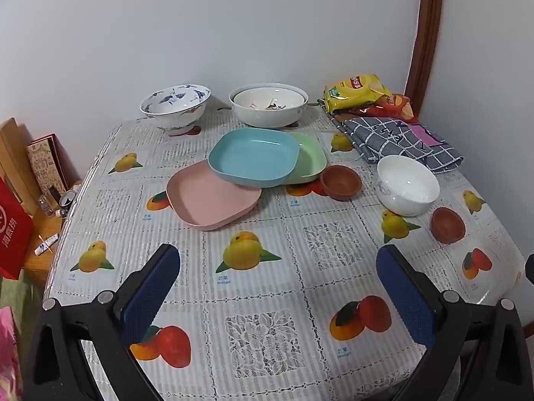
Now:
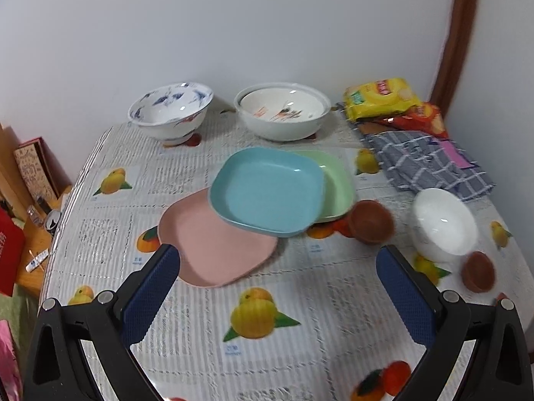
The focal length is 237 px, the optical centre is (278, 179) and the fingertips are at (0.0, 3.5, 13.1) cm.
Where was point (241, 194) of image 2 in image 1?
[232, 160]
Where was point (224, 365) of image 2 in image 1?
[215, 293]
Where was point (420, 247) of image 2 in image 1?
[385, 199]
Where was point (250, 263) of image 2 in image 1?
[239, 210]
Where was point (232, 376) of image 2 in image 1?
[222, 303]
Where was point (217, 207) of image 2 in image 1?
[214, 168]
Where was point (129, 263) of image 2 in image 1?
[140, 220]
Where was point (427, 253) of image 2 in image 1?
[391, 204]
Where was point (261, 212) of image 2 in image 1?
[248, 170]
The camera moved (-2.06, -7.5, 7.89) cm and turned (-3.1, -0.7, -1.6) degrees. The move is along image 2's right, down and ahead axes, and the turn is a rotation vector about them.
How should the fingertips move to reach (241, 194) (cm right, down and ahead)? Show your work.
Match in image 1: (232, 160)
Lens distortion: small
Without the rotation = (232, 160) rotated by (3.1, 0.7, 1.6) degrees = (235, 146)
Disparity in y = 146 - 194 = -48 px
Pixels from centre = 146 - 179 = -33 px
Depth = (focal length * move down - pixels from centre * move ahead) / disparity = (237 * (-7.5) - (-33) * 7.89) / (-48) = (-1777.5 - (-260.37)) / (-48) = -1517.13 / (-48) = 31.6 cm
Right of the camera ≈ -5.1 cm
Down from the camera ≈ 1.9 cm
Offset = (right, down, depth) - fingertips = (-5.1, 1.9, 31.6) - (0.0, 3.5, 13.1) = (-5.1, -1.6, 18.5) cm
Between the fingers? no
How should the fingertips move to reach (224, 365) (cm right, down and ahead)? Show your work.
Match in image 1: (215, 293)
Lens distortion: too large to triangulate
Depth by eye ≈ 19.1 cm
Right of the camera ≈ -5.9 cm
Down from the camera ≈ 19.8 cm
Offset = (right, down, depth) - fingertips = (-5.9, 19.8, 19.1) - (0.0, 3.5, 13.1) = (-5.9, 16.3, 6.0) cm
Between the fingers? no
